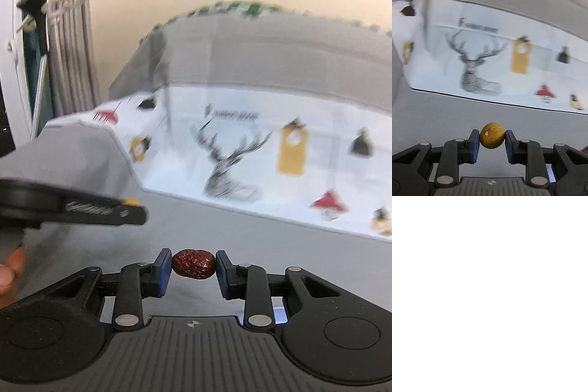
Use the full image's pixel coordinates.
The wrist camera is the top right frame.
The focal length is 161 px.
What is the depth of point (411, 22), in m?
0.383
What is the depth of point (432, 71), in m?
0.440
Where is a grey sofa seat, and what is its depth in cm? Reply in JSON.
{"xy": [433, 114], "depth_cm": 34.2}
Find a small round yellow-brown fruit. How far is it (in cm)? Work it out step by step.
Position in the image: (492, 135)
Opposite edges: (492, 122), (492, 149)
Size in pixels = 149 - 122 = 27 px
True size ≈ 2.4 cm
Depth = focal length * true size / size in pixels = 161 * 2.4 / 27 = 14.3 cm
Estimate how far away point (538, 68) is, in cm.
53.5
